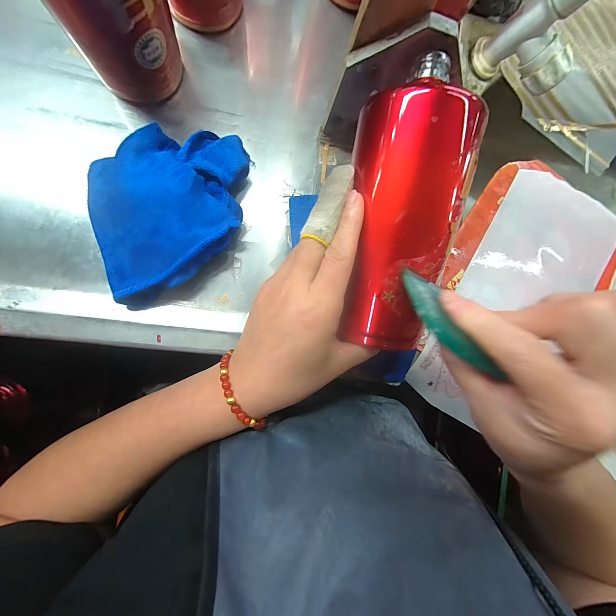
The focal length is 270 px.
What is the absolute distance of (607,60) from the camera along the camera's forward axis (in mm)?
331

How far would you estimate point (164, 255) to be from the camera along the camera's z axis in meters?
0.222

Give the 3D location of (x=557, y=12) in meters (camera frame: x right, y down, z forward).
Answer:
(0.220, -0.261, 0.241)

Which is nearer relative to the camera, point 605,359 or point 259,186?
point 605,359

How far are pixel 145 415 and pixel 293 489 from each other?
124 mm

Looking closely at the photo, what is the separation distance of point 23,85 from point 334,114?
26.6 centimetres

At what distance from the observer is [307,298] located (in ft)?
0.562

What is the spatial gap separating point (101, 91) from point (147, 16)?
99mm

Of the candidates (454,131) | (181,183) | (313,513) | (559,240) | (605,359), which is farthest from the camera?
(559,240)

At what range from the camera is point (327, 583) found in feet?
0.438

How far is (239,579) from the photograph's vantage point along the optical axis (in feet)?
0.429

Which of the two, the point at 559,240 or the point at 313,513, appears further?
the point at 559,240

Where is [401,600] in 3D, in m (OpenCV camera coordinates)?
(0.044, 0.140, 0.130)

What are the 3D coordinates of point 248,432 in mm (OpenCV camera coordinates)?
(-45, 94, 207)

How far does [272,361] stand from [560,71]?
1.314ft

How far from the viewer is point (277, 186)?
11.12 inches

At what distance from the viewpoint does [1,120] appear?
223 millimetres

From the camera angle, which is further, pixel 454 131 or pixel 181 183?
pixel 181 183

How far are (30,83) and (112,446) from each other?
1.021 feet

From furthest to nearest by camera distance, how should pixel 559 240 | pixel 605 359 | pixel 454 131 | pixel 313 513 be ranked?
pixel 559 240 > pixel 454 131 > pixel 313 513 > pixel 605 359

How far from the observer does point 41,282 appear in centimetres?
23.9

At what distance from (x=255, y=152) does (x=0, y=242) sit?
0.234m

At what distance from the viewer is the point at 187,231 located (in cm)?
21.9
